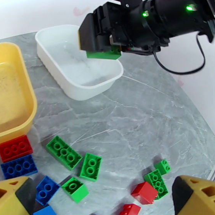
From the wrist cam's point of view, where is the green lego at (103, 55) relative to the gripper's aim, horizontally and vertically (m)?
Left: 0.003m, up: 0.046m

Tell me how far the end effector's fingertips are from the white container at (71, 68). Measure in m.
0.381m

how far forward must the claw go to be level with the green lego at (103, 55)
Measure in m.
0.185m

